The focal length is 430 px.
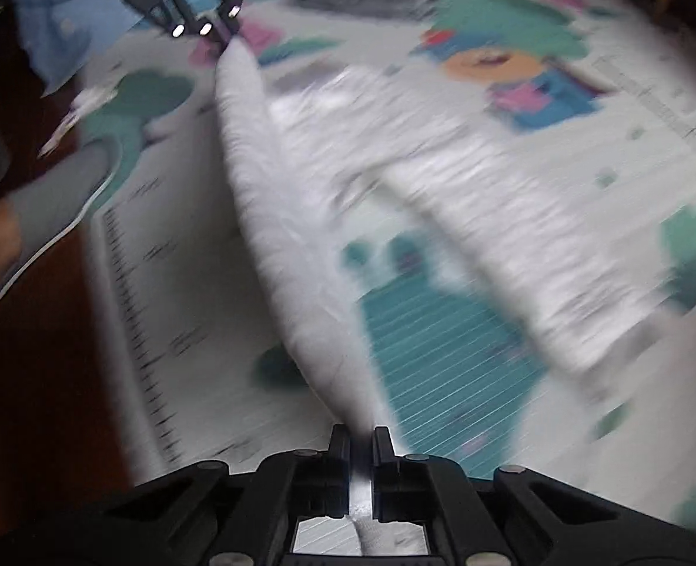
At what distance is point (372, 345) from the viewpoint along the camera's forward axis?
1.053 ft

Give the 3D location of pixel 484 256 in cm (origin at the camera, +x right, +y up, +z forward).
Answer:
(11.6, 2.4, 36.1)

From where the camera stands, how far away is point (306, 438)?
0.283 meters

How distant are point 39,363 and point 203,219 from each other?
207mm

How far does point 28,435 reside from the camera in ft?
0.937

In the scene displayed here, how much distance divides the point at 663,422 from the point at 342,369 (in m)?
0.302

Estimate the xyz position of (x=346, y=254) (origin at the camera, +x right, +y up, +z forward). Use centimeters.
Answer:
(-0.1, 2.4, 36.6)

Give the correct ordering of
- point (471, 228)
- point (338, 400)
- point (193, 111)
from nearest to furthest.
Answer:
1. point (338, 400)
2. point (471, 228)
3. point (193, 111)

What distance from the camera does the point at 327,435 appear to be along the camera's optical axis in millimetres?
284

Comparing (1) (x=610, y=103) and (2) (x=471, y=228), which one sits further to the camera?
(1) (x=610, y=103)

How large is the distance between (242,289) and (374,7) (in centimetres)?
52.9

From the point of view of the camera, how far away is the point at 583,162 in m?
0.431

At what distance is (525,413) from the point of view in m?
0.287

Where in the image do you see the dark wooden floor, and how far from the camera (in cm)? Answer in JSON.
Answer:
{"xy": [31, 395], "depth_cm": 30.5}

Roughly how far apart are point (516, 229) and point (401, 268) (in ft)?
0.388

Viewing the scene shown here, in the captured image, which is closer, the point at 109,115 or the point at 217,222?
the point at 217,222

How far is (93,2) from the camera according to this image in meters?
0.595

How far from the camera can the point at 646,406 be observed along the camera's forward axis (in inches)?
11.09
